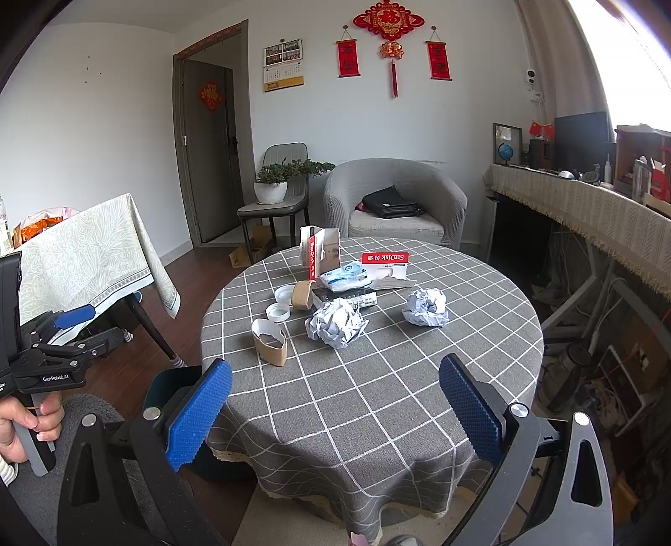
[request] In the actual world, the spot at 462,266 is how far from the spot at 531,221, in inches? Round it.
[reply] 54 inches.
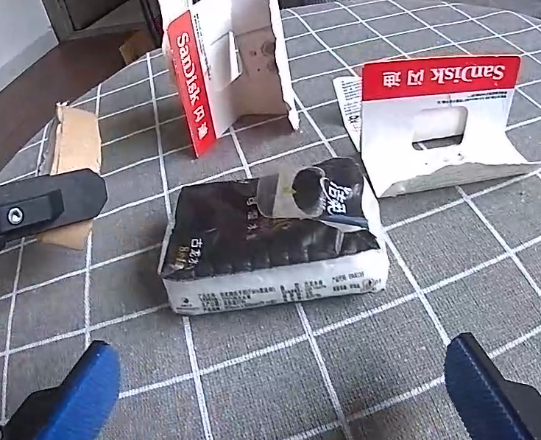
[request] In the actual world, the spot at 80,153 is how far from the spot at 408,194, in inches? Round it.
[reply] 5 inches.
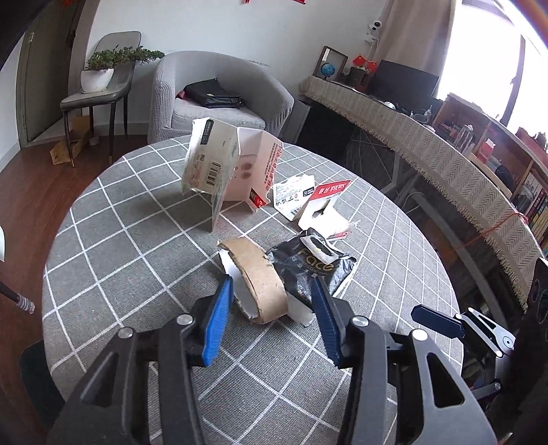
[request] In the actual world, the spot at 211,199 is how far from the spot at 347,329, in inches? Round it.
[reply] 7 inches.
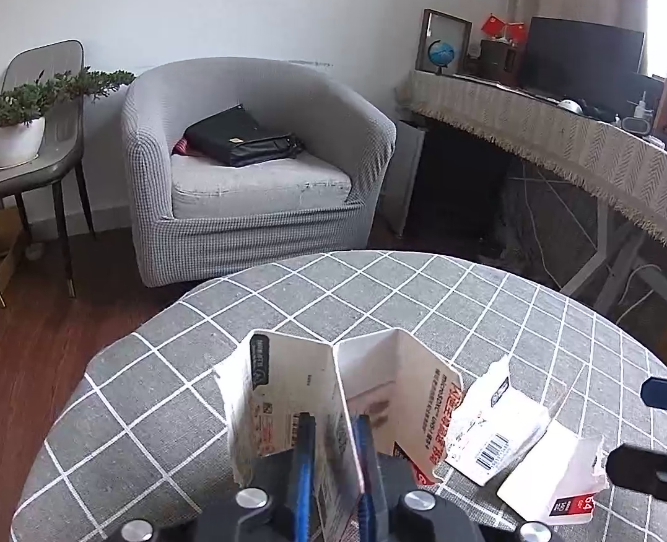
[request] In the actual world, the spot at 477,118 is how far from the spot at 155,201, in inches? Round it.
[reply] 40 inches.
